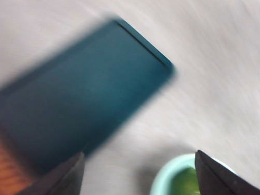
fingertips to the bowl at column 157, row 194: 21.8 centimeters
